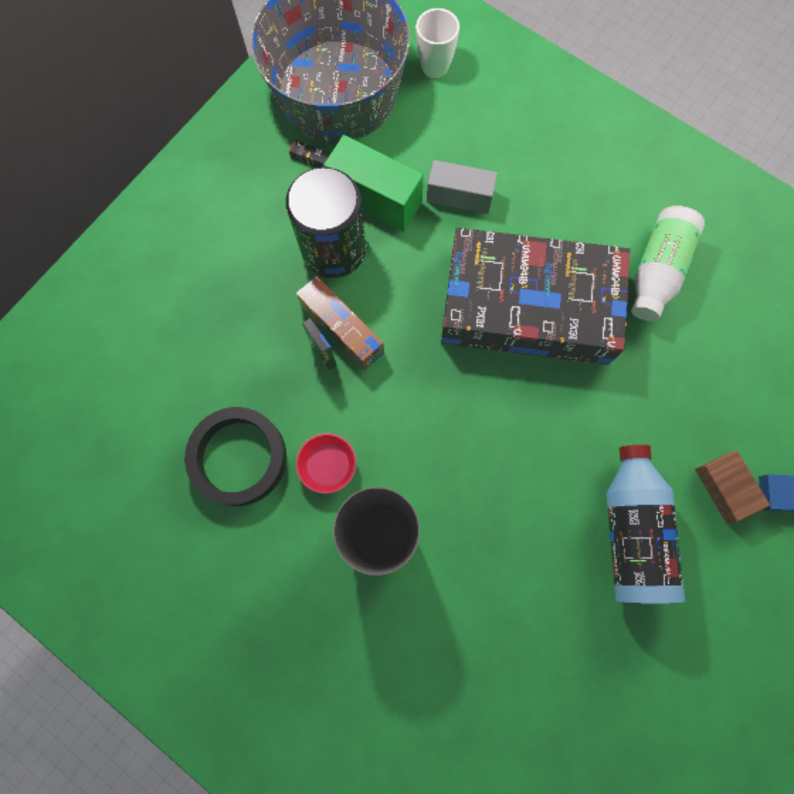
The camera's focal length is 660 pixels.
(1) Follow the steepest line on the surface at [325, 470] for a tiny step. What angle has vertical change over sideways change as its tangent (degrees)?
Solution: 0
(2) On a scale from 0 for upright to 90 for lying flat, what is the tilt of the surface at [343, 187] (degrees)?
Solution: 89
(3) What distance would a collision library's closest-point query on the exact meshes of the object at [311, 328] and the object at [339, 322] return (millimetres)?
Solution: 11
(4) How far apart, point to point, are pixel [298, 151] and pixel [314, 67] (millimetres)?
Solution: 126
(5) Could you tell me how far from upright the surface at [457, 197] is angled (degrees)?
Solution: 1
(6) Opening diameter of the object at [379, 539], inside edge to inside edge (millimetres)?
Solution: 72
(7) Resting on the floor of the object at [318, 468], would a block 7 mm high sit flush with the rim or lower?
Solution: Yes.
